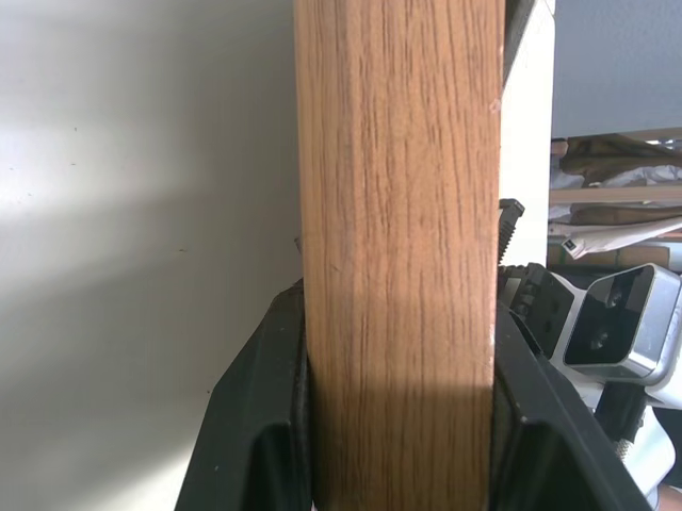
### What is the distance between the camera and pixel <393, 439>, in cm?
Pixel <393, 439> sits about 6.3 cm away.

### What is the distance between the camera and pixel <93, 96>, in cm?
Pixel <93, 96> sits about 9.4 cm away.

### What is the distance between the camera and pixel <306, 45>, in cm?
Pixel <306, 45> sits about 6.3 cm away.

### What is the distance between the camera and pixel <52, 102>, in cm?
Pixel <52, 102> sits about 8.8 cm away.

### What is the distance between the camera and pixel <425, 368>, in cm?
Pixel <425, 368> sits about 6.1 cm away.

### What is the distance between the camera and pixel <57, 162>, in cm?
Pixel <57, 162> sits about 8.9 cm away.

